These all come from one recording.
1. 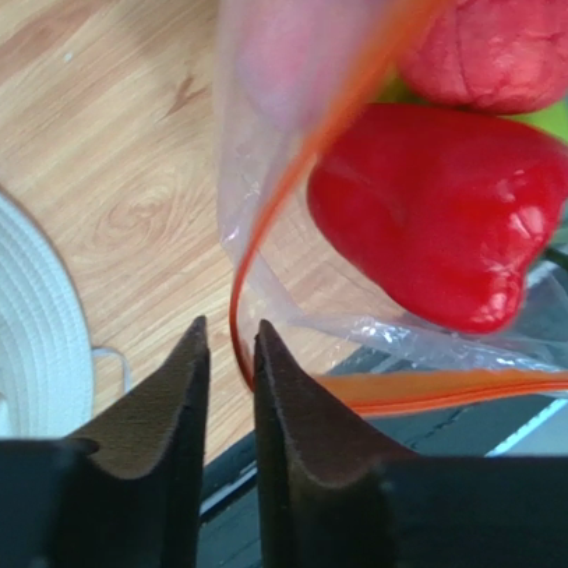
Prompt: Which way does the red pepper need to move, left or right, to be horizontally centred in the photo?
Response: left

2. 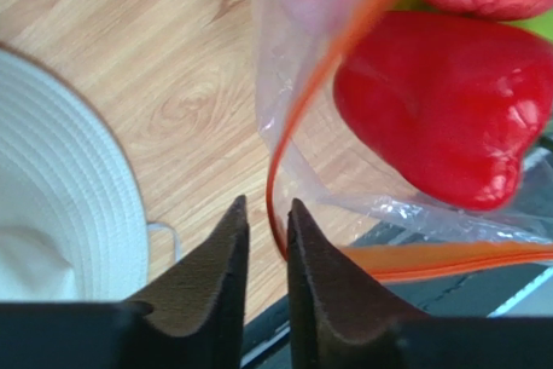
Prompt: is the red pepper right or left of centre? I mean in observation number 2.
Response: right

